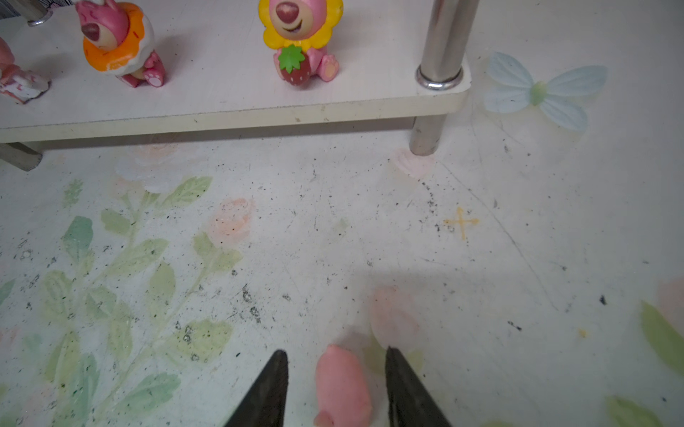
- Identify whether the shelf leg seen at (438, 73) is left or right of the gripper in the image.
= right
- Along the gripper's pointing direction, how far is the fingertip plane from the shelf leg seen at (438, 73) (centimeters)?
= 12
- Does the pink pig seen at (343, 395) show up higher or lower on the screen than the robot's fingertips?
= lower
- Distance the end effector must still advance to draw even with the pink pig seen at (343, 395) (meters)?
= 0.02
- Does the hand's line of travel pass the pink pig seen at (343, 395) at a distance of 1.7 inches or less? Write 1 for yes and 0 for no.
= 0
